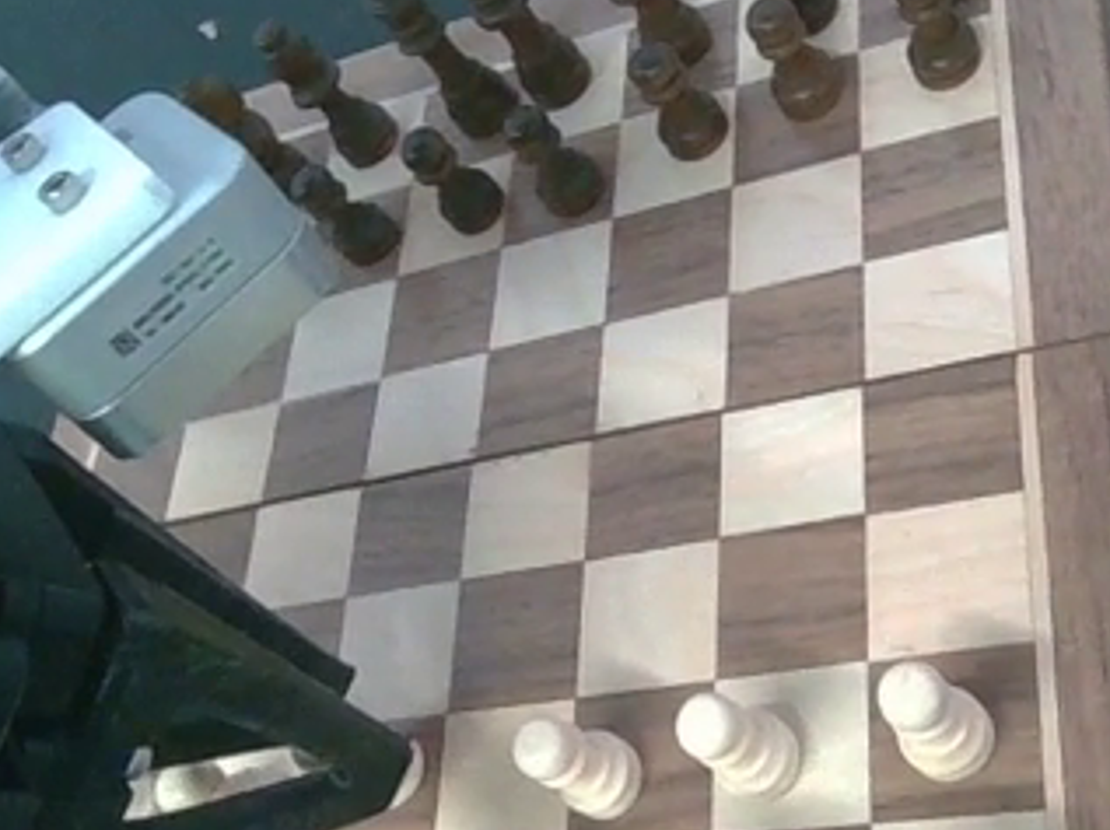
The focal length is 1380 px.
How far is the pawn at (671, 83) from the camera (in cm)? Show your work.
Actual size ≈ 2.7 cm
Edge pixels: (652, 44), (707, 154)
Apparent size = √((707 - 652)² + (154 - 44)²) = 123 px
Distance from the camera = focal length · actual size / apparent size = 1380 · 2.7 / 123 = 30.3 cm
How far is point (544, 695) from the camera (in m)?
0.275
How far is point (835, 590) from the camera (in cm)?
25.8
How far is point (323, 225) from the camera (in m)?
0.360
